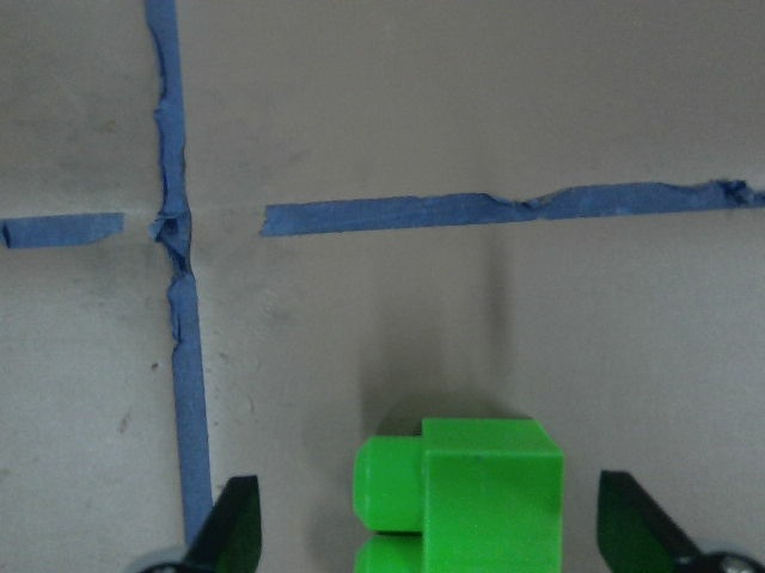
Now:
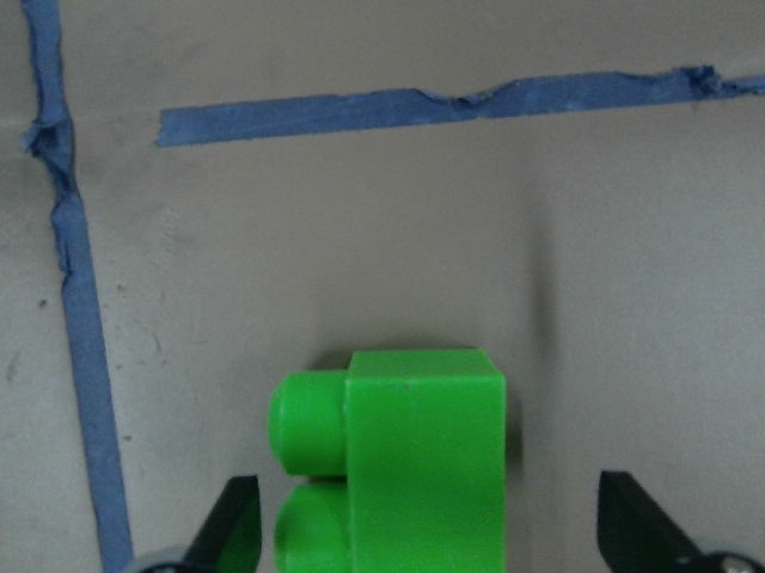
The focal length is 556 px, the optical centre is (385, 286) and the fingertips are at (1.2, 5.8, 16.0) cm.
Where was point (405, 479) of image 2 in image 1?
[475, 539]
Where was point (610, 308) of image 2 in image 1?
[651, 387]
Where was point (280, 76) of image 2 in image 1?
[369, 180]
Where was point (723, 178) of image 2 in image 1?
[754, 277]
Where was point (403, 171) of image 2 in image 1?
[471, 263]
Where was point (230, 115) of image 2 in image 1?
[324, 211]
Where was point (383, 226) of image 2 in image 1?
[452, 309]
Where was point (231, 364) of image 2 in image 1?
[314, 425]
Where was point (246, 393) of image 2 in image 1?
[326, 451]
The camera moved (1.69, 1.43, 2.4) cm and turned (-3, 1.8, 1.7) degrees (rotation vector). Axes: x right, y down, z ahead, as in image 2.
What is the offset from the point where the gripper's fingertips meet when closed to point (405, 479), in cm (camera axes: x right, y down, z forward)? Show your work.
Same point in image 1: (475, 539)
Lens distortion: small
Corrected for the turn = (475, 539) rotated by (3, -1.8, -1.7) degrees = (462, 501)
Disparity in x = 462 - 405 = 57 px
Pixels from centre = 462 - 385 = 77 px
Depth = (focal length × move right - pixels from centre × move ahead) / disparity = (556 × 1.69 - 77 × 2.4) / 57 = (939.64 - 184.8) / 57 = 754.84 / 57 = 13.2 cm
Right of the camera = (x - centre x) × depth / focal length = (405 - 385) × 13.2 / 556 = 0.5 cm
Down from the camera = (y - centre y) × depth / focal length = (479 - 286) × 13.2 / 556 = 4.6 cm
From the fingertips = (right, down, depth) - fingertips = (0.5, 4.6, 13.2) - (1.2, 5.8, 16.0) = (-0.7, -1.2, -2.8) cm
If I closed now, would that point be between the fingertips? maybe
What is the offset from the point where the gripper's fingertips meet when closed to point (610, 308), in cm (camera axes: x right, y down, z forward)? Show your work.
Same point in image 1: (651, 387)
Lens distortion: small
Corrected for the turn = (651, 387) rotated by (3, -1.8, -1.7) degrees = (630, 348)
Disparity in y = 348 - 308 = 40 px
Pixels from centre = 348 - 286 = 62 px
Depth = (focal length × move down - pixels from centre × move ahead) / disparity = (556 × 1.43 - 62 × 2.4) / 40 = (795.08 - 148.8) / 40 = 646.28 / 40 = 16.2 cm
Right of the camera = (x - centre x) × depth / focal length = (610 - 385) × 16.2 / 556 = 6.6 cm
Down from the camera = (y - centre y) × depth / focal length = (308 - 286) × 16.2 / 556 = 0.6 cm
From the fingertips = (right, down, depth) - fingertips = (6.6, 0.6, 16.2) - (1.2, 5.8, 16.0) = (5.4, -5.2, 0.2) cm
If I closed now, would that point be between the fingertips? no
